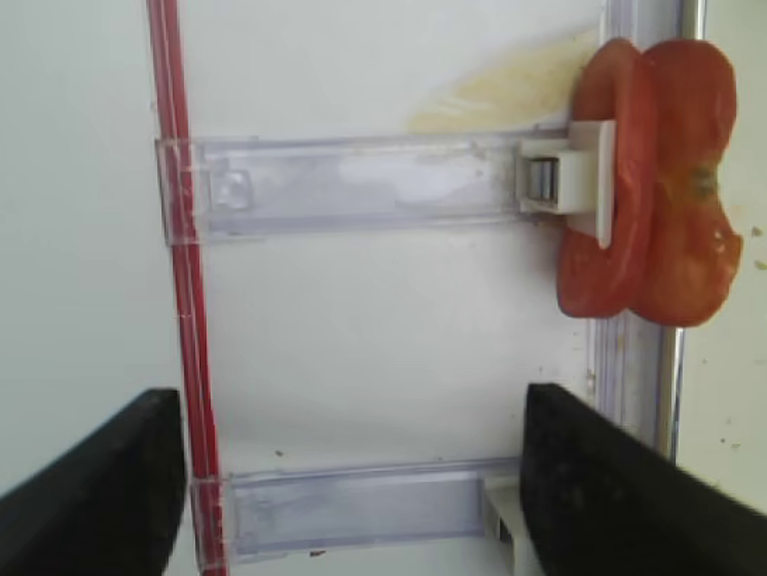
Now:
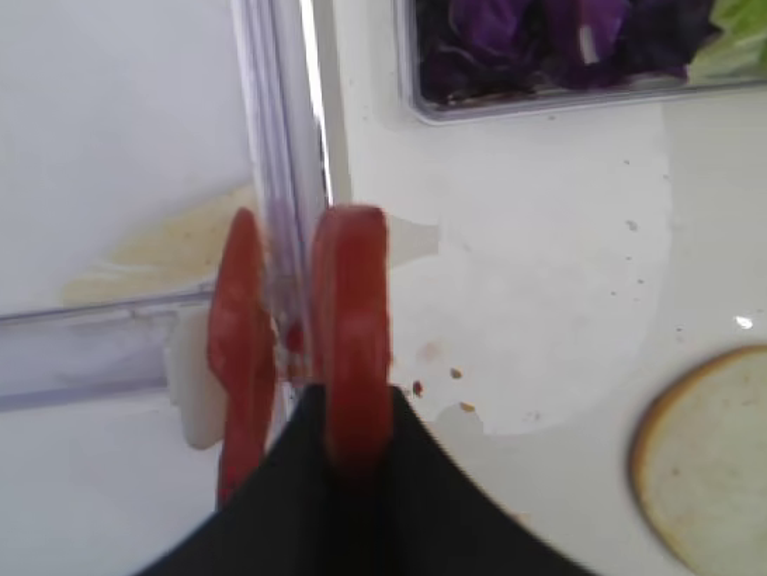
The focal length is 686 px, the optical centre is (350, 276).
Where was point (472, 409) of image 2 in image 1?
[766, 267]
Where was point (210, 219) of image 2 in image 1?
[553, 61]
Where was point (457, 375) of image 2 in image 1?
[757, 233]
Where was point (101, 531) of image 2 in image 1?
[408, 353]
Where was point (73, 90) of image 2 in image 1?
out of view
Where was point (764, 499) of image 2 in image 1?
out of view
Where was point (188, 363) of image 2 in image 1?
[582, 169]
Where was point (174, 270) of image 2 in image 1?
[513, 108]
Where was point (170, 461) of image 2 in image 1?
[480, 292]
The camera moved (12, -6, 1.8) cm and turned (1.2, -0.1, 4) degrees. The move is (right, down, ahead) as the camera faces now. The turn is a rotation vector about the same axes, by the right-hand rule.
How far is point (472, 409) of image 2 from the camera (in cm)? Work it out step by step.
Match in image 1: (766, 267)
Lens distortion: small
Corrected for the turn = (766, 267) rotated by (-1.2, 0.1, -4) degrees = (766, 252)
Shift in x = 766 - 472 = 294 px
Pixels from centre = 766 - 350 = 416 px
Depth = (focal length × move right - pixels from centre × move ahead) / shift = (686 × 12 - 416 × 1.8) / 294 = (8232 - 748.8) / 294 = 7483.2 / 294 = 25.5 cm
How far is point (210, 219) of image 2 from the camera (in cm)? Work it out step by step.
Match in image 1: (553, 61)
Lens distortion: small
Corrected for the turn = (553, 61) rotated by (-1.2, 0.1, -4) degrees = (538, 63)
Shift in x = 538 - 210 = 328 px
Pixels from centre = 538 - 350 = 188 px
Depth = (focal length × move right - pixels from centre × move ahead) / shift = (686 × 12 - 188 × 1.8) / 328 = (8232 - 338.4) / 328 = 7893.6 / 328 = 24.1 cm
